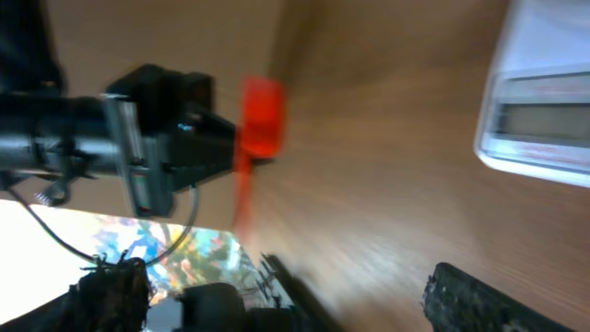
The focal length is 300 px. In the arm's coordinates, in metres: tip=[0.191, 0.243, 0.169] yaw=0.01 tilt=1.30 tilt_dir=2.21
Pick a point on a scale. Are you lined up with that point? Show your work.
Scale: pixel (533, 129)
Where the gripper would land, going straight down: (587, 294)
Gap right in the picture ~ 0.015 m (as if seen from straight overhead; perspective puts the point's pixel left of the landing spot)
Gap up in the picture ~ 0.094 m
Picture right, in the arm's axes = (cos(yaw), sin(yaw)) = (cos(0.01), sin(0.01)) = (1.000, 0.010)
Picture up, in the arm's axes = (-sin(yaw), cos(yaw)) = (-0.010, 1.000)
Move = gap right * picture right + gap up * picture up = 0.015 * (1.000, 0.010) + 0.094 * (-0.010, 1.000) = (0.014, 0.094) m
Target = tip + move = (0.191, 0.243) + (0.014, 0.094) = (0.205, 0.337) m
Length of the move = sqrt(0.014**2 + 0.094**2) = 0.095 m
Lined up (within 0.02 m)? 0.095 >= 0.02, so no
